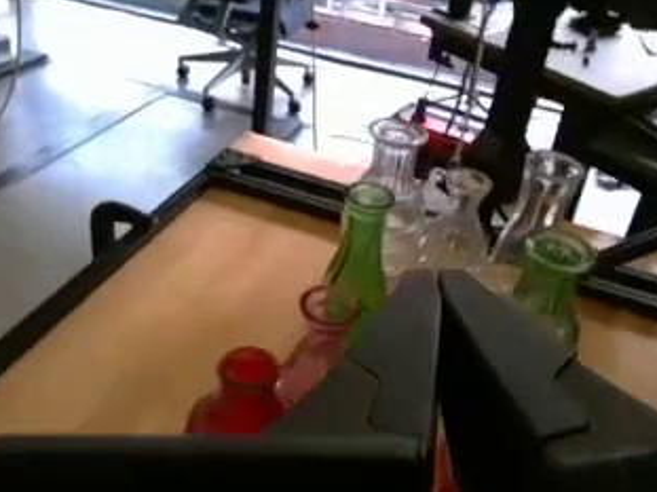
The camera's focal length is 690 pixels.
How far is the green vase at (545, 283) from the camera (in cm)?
49.3
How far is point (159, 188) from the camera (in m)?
2.557
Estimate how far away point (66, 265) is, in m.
2.107
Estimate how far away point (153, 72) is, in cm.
345.7
